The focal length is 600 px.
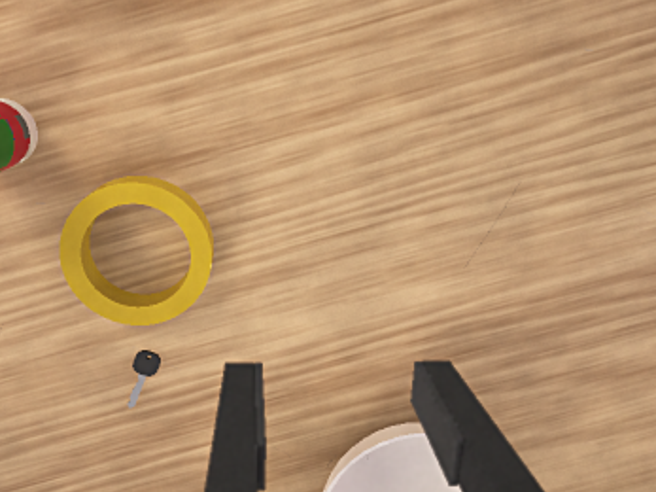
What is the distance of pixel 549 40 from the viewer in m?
0.42

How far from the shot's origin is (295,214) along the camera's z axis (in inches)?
17.32

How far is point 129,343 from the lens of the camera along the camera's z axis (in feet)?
1.50

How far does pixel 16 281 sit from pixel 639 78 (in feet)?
1.55

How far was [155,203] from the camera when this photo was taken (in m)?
0.40

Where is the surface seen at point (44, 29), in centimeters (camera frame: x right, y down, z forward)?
(-18.7, -14.3, 38.1)

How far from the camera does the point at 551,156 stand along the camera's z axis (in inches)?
17.69

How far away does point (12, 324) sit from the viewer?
1.443 feet

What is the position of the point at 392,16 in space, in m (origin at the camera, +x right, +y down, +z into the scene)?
(0.042, -0.155, 0.405)

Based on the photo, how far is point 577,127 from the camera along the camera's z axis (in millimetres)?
445

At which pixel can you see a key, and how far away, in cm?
[142, 369], 46.1 cm

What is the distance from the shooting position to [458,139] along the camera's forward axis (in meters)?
0.44
